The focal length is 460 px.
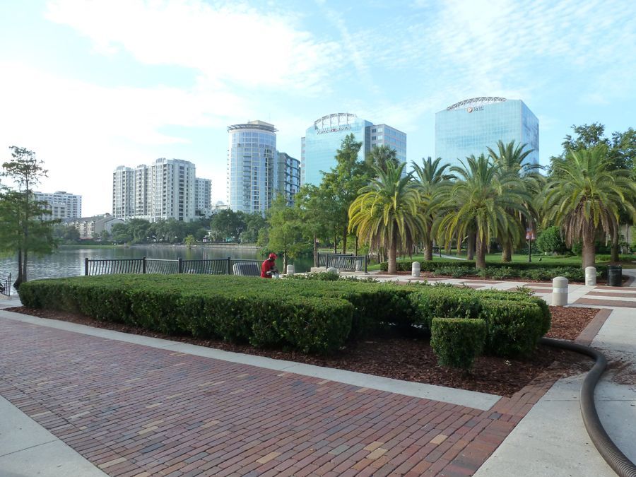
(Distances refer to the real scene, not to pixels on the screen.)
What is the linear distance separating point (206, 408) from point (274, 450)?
49.0 inches

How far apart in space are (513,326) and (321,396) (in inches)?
122

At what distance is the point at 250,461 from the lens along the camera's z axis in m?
3.58

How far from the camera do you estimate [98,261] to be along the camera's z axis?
18156mm

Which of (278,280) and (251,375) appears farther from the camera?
(278,280)

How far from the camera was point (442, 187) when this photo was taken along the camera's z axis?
25.9 m

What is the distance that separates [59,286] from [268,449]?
10.1 meters

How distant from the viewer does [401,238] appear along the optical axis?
2583cm

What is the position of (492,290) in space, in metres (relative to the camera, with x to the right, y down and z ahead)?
(3.30, 0.98, 8.80)

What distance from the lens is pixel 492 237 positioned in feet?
79.7

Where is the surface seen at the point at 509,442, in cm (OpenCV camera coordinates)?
(163, 174, 396)

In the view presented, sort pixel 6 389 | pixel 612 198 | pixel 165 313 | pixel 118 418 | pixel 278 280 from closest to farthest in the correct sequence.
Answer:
pixel 118 418, pixel 6 389, pixel 165 313, pixel 278 280, pixel 612 198

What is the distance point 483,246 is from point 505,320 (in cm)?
1879

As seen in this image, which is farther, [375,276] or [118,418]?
[375,276]

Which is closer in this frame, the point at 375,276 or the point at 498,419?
the point at 498,419

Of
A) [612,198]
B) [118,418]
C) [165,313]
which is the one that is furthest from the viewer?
[612,198]

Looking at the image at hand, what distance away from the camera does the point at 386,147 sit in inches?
2174

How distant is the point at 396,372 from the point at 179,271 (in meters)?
14.3

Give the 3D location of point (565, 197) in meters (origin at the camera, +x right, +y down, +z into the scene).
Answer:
(11.70, -1.94, 21.91)

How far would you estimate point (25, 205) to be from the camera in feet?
77.3

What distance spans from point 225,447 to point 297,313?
316 centimetres

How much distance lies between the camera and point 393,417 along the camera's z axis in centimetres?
452

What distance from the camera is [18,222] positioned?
23.2 metres
